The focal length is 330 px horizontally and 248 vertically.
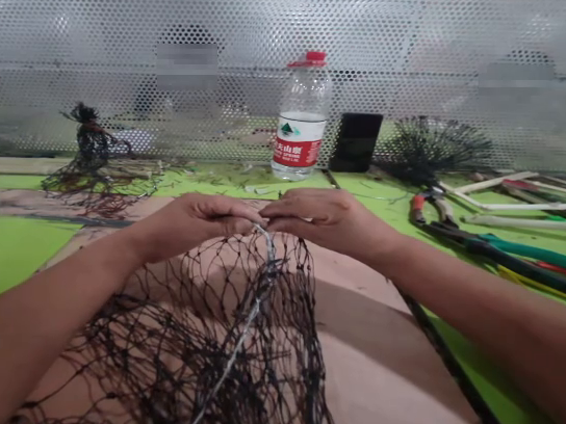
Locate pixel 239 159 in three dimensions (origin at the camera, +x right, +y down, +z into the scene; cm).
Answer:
(-10.3, -16.3, 76.0)

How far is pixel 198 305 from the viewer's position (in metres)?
0.358

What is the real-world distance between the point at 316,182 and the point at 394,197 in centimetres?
14.7

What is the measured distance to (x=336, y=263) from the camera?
45.9cm

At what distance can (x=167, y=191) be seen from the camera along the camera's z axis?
1.945 ft

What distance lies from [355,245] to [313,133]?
0.366 metres

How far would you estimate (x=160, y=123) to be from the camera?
3.392 ft

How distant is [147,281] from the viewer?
36.8cm

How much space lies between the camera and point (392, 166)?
0.750m

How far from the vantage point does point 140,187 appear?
59.0cm

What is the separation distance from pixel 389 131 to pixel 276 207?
0.499 metres

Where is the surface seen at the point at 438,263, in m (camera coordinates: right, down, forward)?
(0.130, 0.054, 0.326)

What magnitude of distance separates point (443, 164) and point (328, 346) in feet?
1.968

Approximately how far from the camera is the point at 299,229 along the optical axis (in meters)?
0.338

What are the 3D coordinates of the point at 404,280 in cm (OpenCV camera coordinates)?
(10.5, 7.7, 33.8)

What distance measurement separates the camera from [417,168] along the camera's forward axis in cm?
69.1

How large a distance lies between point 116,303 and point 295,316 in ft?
0.585
